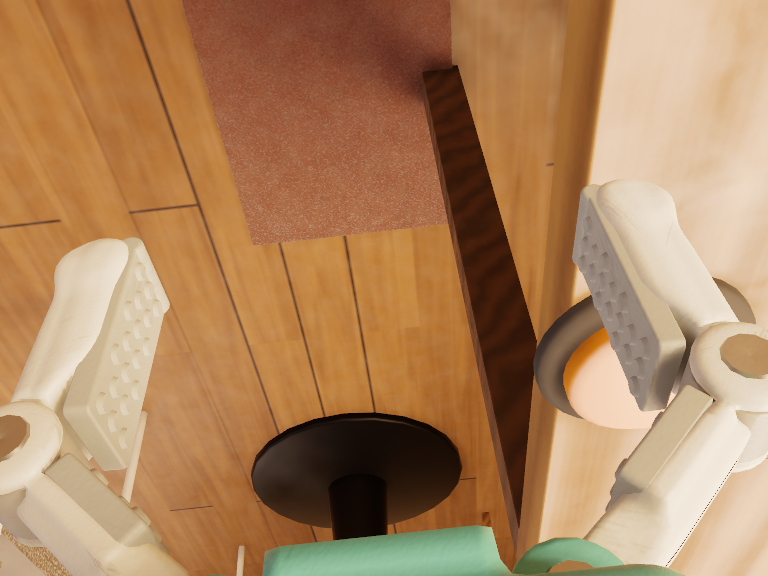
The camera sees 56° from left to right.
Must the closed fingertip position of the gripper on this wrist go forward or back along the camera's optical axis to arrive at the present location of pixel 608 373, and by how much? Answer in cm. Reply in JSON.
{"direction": "forward", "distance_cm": 22.0}

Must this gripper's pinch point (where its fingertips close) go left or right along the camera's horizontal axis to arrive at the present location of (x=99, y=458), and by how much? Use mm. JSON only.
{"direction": "left", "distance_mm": 36}

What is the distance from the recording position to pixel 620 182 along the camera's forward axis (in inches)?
4.39

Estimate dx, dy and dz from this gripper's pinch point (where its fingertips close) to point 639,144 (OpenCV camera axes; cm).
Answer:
(10.2, -4.8, 15.6)

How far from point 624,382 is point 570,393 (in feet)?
0.086

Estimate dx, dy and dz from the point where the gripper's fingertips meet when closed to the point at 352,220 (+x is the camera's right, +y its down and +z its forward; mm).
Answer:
(-57, -122, 1256)

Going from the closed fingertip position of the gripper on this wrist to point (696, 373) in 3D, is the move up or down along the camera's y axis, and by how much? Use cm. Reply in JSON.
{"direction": "down", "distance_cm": 1.8}

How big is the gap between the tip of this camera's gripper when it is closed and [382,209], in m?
1.250

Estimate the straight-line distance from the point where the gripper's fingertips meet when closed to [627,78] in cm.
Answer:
17.6

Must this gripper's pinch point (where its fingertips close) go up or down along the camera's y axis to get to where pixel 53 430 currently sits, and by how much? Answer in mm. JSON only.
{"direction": "down", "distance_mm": 25}

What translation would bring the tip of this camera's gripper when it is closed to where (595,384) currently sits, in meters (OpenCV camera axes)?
(0.105, 0.054, 0.225)

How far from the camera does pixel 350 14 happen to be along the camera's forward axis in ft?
3.579

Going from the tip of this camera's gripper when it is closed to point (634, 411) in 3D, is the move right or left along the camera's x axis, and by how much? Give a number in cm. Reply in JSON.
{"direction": "right", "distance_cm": 13.0}

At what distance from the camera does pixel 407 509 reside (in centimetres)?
214.8

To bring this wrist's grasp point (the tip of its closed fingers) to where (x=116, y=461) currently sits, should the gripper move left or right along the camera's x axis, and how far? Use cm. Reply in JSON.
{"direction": "left", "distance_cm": 3.4}

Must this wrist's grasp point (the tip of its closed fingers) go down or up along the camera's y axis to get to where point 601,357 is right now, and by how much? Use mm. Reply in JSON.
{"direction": "down", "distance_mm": 40}

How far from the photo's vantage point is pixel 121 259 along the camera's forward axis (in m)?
0.110

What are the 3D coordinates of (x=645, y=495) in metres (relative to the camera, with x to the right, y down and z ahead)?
(0.028, 0.022, 0.077)

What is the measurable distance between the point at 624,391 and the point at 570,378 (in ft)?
0.091

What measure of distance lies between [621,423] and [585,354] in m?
0.057
